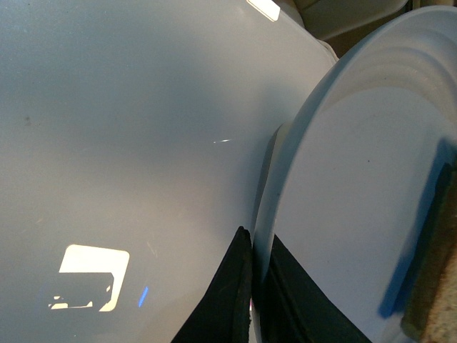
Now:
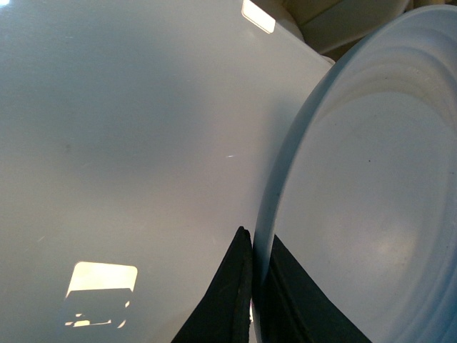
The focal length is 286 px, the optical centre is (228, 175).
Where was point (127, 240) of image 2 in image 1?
[108, 224]
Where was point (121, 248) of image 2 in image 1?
[102, 232]
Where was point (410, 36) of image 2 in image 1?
moved
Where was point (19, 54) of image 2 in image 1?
out of view
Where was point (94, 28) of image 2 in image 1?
out of view
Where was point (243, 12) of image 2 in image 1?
out of view
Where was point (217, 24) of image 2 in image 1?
out of view
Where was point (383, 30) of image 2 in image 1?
on the gripper
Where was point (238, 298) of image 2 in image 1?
on the gripper
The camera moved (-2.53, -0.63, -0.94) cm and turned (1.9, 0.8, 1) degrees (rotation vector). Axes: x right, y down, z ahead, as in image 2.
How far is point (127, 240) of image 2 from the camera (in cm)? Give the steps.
Match in image 1: (108, 224)
Lens distortion: small
Without the rotation = (108, 224) rotated by (-1.9, -0.8, -1) degrees = (103, 236)
Disparity in x = 103 - 127 = -24 px
Pixels from centre = 103 - 228 = -125 px
Depth = (focal length * move right - pixels from centre * move ahead) / disparity = (286 * (-2.53) - (-125) * (-0.94)) / (-24) = (-723.58 - 117.5) / (-24) = -841.08 / (-24) = 35.0 cm
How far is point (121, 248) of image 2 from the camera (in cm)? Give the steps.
Match in image 1: (102, 232)
Lens distortion: small
Without the rotation = (102, 232) rotated by (-1.9, -0.8, -1) degrees = (97, 245)
Disparity in x = 97 - 121 = -24 px
Pixels from centre = 97 - 228 = -131 px
Depth = (focal length * move right - pixels from centre * move ahead) / disparity = (286 * (-2.53) - (-131) * (-0.94)) / (-24) = (-723.58 - 123.14) / (-24) = -846.72 / (-24) = 35.3 cm
